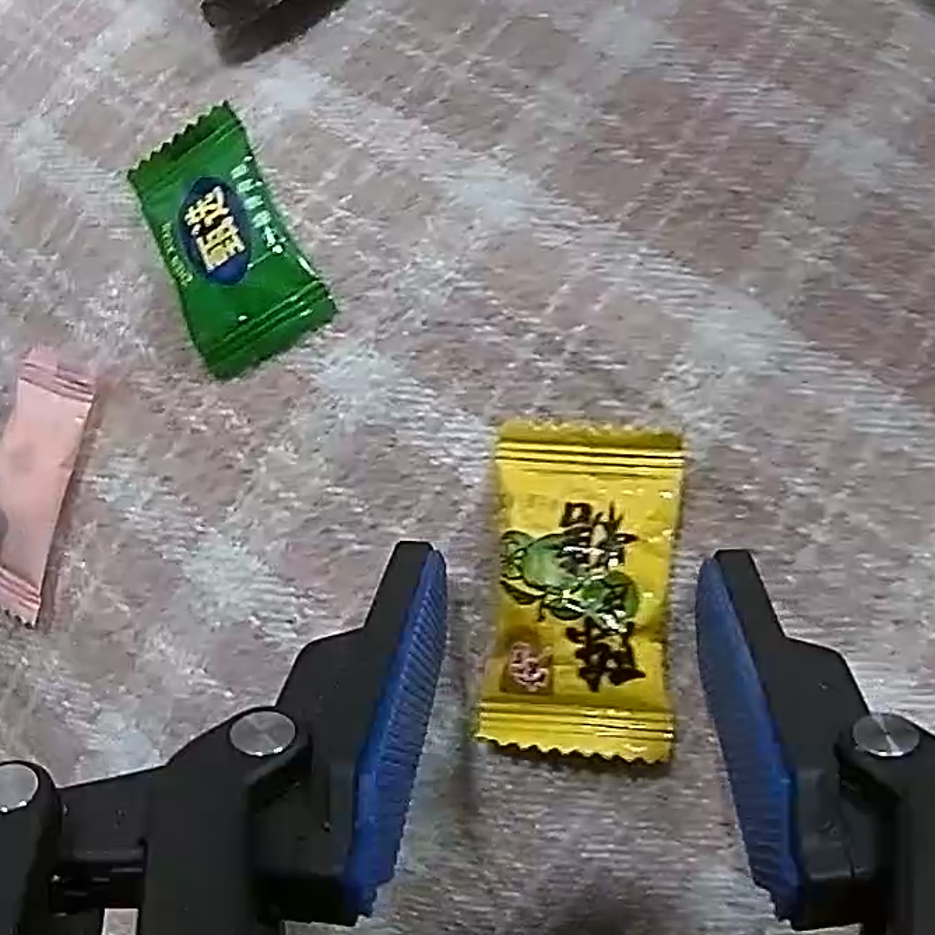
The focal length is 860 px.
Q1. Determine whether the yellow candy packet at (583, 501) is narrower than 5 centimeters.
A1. Yes.

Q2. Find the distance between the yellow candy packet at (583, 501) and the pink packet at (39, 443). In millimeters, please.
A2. It comes to 102 millimeters.

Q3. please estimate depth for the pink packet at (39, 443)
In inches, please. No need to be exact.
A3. Depth: 5 inches.

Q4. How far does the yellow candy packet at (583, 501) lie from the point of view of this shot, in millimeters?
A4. It's about 124 millimeters away.

